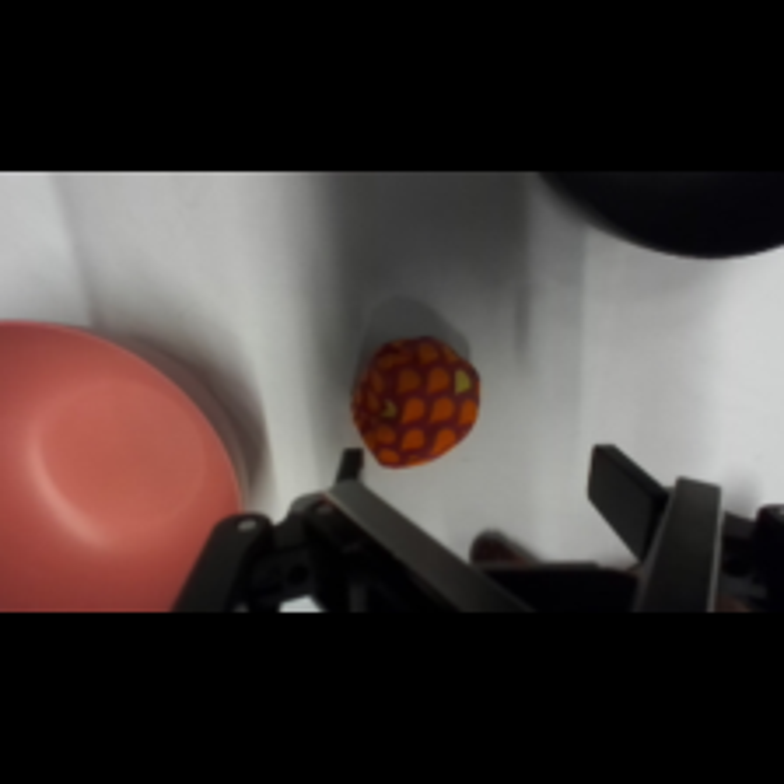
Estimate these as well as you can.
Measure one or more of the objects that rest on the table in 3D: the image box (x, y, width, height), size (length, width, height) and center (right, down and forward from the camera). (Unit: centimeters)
- orange patterned ball: [354, 340, 126, 129], [6.2, 5.6, 4.8], [1.0, 0.2, 22.3] cm

